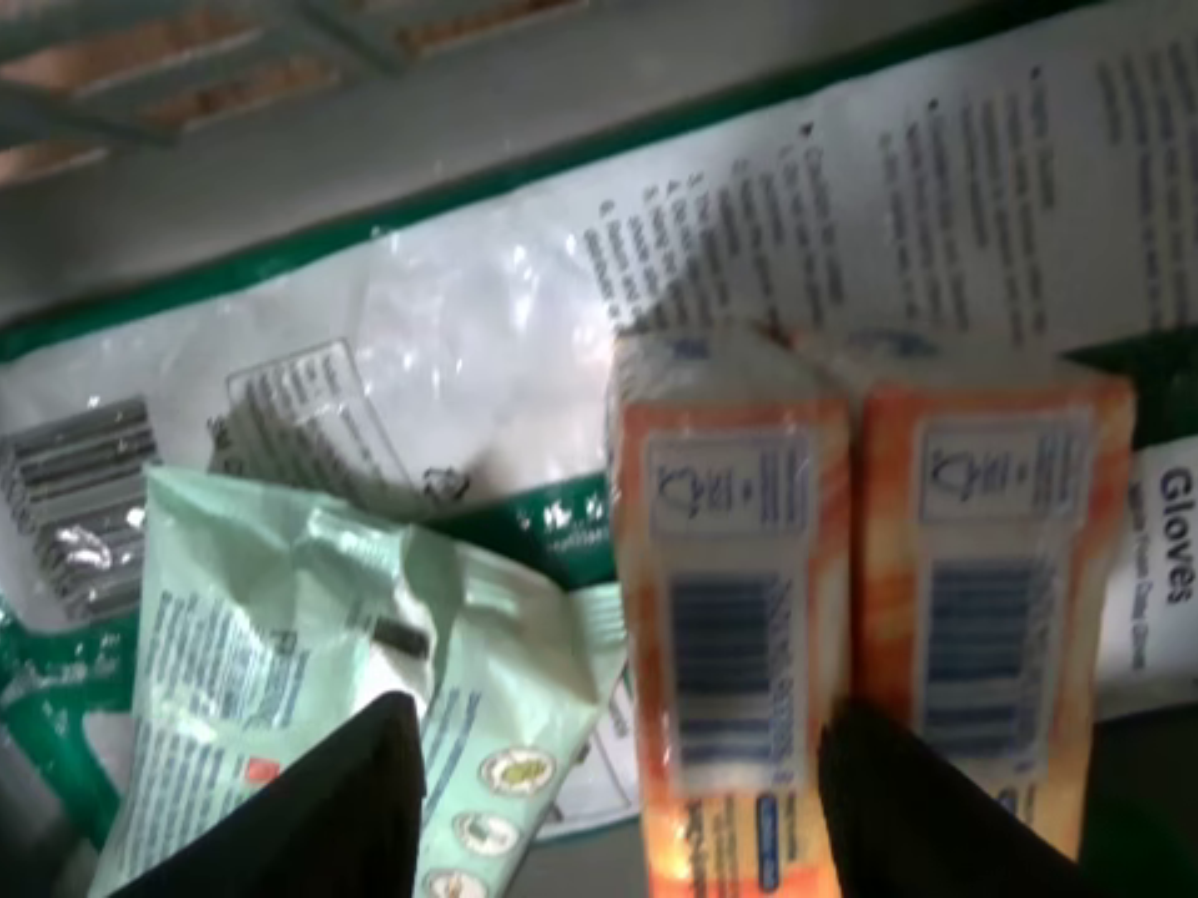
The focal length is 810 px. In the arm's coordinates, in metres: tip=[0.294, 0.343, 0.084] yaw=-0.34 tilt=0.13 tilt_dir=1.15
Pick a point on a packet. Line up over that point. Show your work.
Packet: at (727, 425)
Spot straight below the gripper: (607, 546)
Offset right in the image ~ 0.012 m
Offset up in the image ~ 0.039 m
Image right, in the arm's axes = (cos(yaw), sin(yaw)) = (cos(-0.34), sin(-0.34)) = (0.943, -0.333)
Image up, in the arm's axes = (-sin(yaw), cos(yaw)) = (0.333, 0.943)
Move = offset right * image right + offset up * image up = 0.012 * (0.943, -0.333) + 0.039 * (0.333, 0.943) = (0.024, 0.033) m
Target = tip + move = (0.294, 0.343) + (0.024, 0.033) = (0.318, 0.376) m
Distance to move = sqrt(0.024**2 + 0.033**2) = 0.041 m
Already lined up (within 0.02 m)? 0.041 >= 0.02, so no
